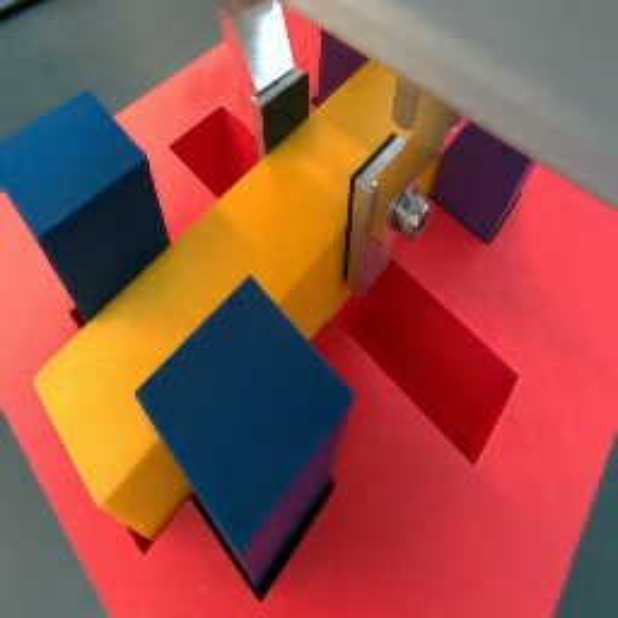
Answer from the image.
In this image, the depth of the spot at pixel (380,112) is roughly 143 mm.
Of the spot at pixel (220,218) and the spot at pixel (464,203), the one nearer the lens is the spot at pixel (220,218).
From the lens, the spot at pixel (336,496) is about 117 mm away.
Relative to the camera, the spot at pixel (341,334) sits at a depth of 140 mm.
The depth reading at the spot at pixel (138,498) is 96 mm.
